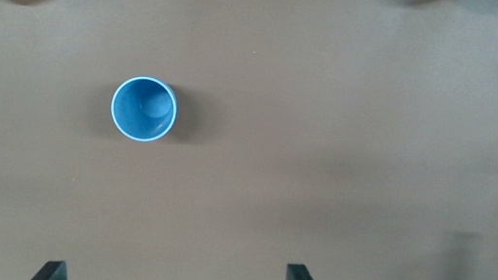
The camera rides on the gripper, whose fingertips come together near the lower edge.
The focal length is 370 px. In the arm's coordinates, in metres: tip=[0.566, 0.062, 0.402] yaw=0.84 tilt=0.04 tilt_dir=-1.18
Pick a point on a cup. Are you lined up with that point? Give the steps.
Cup: pixel (143, 107)
Spot straight below the gripper: (199, 135)
Offset right in the picture ≈ -0.084 m
Offset up in the picture ≈ 0.044 m
Picture right, in the arm's axes = (cos(yaw), sin(yaw)) = (cos(0.84), sin(0.84)) = (0.667, 0.745)
Picture up, in the arm's axes = (-sin(yaw), cos(yaw)) = (-0.745, 0.667)
Move = offset right × picture right + offset up × picture up = -0.084 × (0.667, 0.745) + 0.044 × (-0.745, 0.667) = (-0.089, -0.033) m
Goal = tip + move = (0.566, 0.062) + (-0.089, -0.033) = (0.477, 0.029) m
Length of the move = √((-0.089)² + (-0.033)²) = 0.095 m
Lined up (within 0.02 m)? 0.095 ≥ 0.02, so no
